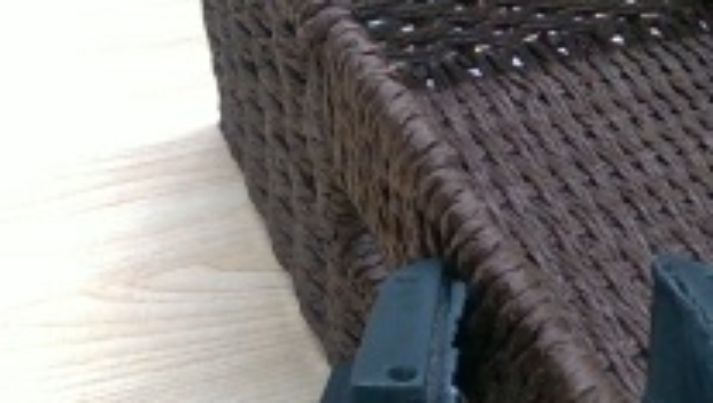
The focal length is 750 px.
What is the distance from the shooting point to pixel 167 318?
238mm

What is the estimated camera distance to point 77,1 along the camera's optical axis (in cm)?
38.2

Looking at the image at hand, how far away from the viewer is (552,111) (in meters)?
0.297

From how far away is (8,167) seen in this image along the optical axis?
11.46 inches

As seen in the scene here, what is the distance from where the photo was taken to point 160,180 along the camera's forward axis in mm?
287

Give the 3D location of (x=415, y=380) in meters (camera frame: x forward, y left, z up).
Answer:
(0.073, -0.006, -0.018)

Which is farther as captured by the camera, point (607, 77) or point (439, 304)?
point (607, 77)

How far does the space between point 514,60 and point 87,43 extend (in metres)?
0.186

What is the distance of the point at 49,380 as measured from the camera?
22.1cm

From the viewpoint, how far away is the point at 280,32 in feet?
0.578

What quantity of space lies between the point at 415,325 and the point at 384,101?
0.136 ft

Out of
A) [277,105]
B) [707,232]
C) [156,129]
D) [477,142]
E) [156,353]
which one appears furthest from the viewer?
[156,129]

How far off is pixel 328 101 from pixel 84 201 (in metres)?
0.155

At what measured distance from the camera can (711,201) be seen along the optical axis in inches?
10.22

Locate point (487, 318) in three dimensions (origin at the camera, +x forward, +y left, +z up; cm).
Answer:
(9.0, -1.6, -1.4)

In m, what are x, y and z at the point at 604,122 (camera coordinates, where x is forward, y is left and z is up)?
(0.293, -0.100, 0.032)

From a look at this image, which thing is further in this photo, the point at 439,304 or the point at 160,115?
the point at 160,115

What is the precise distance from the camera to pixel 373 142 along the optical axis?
4.81 inches

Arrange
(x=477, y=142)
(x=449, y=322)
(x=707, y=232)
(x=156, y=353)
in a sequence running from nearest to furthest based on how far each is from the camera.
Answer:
1. (x=449, y=322)
2. (x=156, y=353)
3. (x=707, y=232)
4. (x=477, y=142)

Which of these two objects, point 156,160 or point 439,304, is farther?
point 156,160

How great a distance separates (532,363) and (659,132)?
0.770 feet

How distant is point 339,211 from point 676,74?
0.690 feet

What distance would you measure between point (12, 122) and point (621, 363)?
242 millimetres
